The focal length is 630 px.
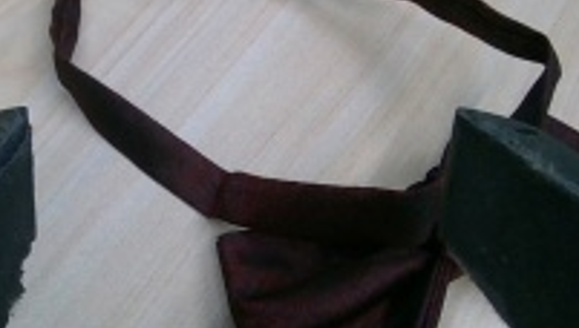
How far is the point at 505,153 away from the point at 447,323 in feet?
0.319

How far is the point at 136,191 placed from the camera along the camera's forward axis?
17.7cm

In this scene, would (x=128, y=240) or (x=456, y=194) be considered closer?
(x=456, y=194)

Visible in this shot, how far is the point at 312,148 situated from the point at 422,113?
1.53 inches

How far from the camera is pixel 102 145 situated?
0.182m

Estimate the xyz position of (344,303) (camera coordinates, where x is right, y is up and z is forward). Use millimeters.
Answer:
(13, -34, 161)

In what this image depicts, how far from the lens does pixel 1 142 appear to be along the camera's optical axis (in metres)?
0.080

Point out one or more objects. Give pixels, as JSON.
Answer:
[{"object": "dark bow tie", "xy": [338, 317]}]

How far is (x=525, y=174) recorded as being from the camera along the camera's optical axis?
8.4 centimetres

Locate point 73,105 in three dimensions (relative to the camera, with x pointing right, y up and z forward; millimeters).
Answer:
(-67, 18, 187)

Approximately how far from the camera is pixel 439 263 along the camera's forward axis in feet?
0.543

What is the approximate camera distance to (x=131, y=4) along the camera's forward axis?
210 millimetres

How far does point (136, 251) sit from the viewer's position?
168 millimetres

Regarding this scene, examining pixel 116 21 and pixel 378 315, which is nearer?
pixel 378 315

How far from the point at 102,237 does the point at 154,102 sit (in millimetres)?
47

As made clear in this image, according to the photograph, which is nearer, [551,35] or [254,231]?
[254,231]

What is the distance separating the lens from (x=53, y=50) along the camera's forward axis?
0.640 feet

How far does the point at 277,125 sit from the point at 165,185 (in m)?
0.041
